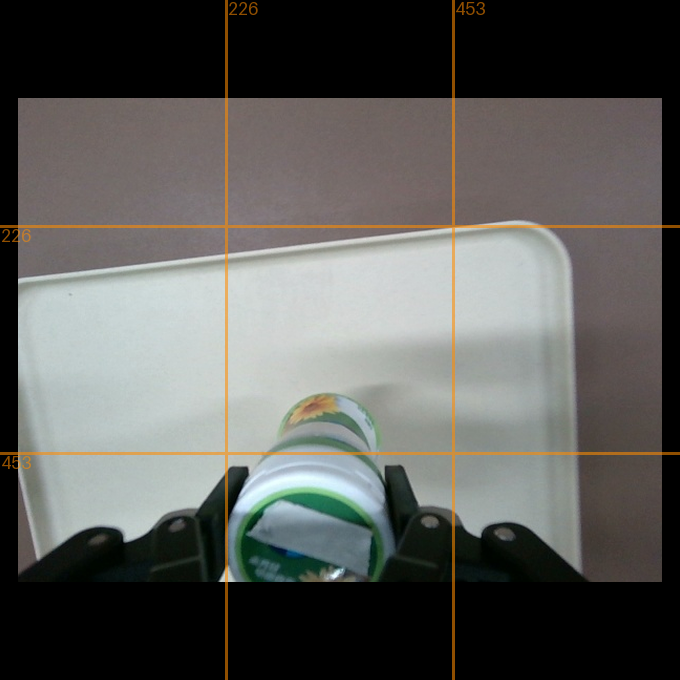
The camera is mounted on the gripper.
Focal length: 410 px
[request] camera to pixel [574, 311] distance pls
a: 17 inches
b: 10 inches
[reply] b
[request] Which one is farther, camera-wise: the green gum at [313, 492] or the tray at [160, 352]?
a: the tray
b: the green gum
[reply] a
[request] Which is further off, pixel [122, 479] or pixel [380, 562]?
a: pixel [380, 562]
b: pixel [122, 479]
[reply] b
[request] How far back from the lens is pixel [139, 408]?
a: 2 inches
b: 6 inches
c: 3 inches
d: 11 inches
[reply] d
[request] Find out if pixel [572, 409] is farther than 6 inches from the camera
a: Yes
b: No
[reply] a
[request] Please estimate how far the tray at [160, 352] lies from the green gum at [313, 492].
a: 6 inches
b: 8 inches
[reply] b
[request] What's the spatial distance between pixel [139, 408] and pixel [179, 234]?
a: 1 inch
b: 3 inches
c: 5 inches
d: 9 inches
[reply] c
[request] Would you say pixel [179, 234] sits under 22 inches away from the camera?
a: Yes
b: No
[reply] a
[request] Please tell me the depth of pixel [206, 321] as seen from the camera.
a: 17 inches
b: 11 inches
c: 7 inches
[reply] b
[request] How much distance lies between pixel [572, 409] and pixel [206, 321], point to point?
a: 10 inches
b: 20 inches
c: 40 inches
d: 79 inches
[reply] a
